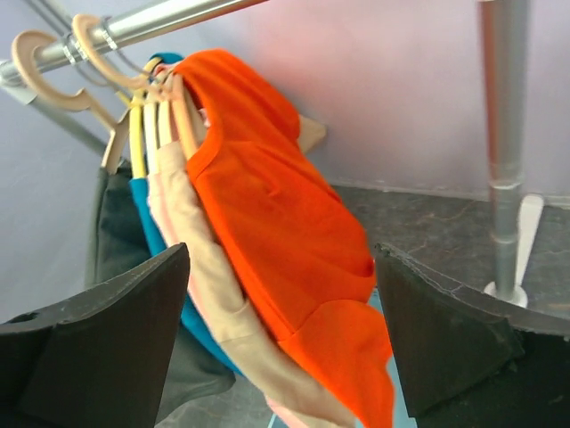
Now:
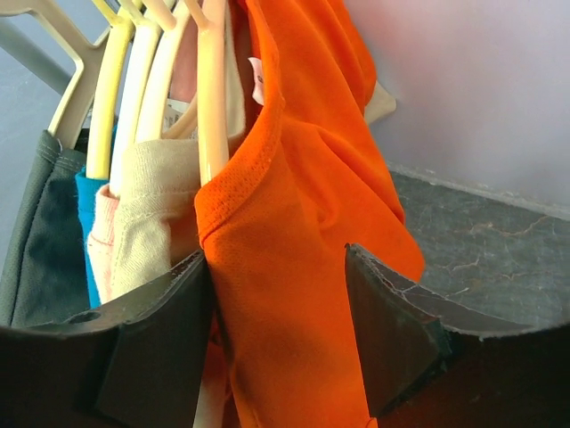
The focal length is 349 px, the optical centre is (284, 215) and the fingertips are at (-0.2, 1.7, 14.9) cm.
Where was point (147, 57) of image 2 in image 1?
[154, 115]
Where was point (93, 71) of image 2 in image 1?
[121, 134]
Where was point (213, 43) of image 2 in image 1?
[180, 105]
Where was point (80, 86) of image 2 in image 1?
[115, 141]
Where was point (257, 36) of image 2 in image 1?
[200, 99]
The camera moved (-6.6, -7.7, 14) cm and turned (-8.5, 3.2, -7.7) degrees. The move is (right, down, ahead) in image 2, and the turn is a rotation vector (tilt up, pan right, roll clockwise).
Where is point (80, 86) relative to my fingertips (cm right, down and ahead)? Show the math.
Match in image 1: (115, 141)
Lens distortion: small, but the point shifts too little to triangulate reliably
Estimated depth ≈ 21.8 cm
Right of the camera ≈ -12.9 cm
Down from the camera ≈ -8.2 cm
From the fingertips = (right, down, depth) - fingertips = (-12.9, -8.2, 21.8) - (-0.2, 1.7, 14.9) = (-12.7, -9.9, 6.9) cm
Between the fingers? no
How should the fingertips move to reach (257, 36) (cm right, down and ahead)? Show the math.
Match in image 1: (200, 99)
Lens distortion: small
Without the rotation = (200, 99) rotated by (8.5, -3.2, 7.7) degrees = (194, 23)
Disparity in x = 194 - 257 = -63 px
Pixels from centre = 194 - 284 = -90 px
Depth = (focal length × move right - pixels from centre × move ahead) / disparity = (349 × (-6.6) - (-90) × 14) / (-63) = (-2303.4 - (-1260)) / (-63) = -1043.4 / (-63) = 16.6 cm
Right of the camera = (x - centre x) × depth / focal length = (257 - 284) × 16.6 / 349 = -1.3 cm
Down from the camera = (y - centre y) × depth / focal length = (36 - 215) × 16.6 / 349 = -8.5 cm
From the fingertips = (right, down, depth) - fingertips = (-1.3, -8.5, 16.6) - (-0.2, 1.7, 14.9) = (-1.1, -10.2, 1.7) cm
Between the fingers? no
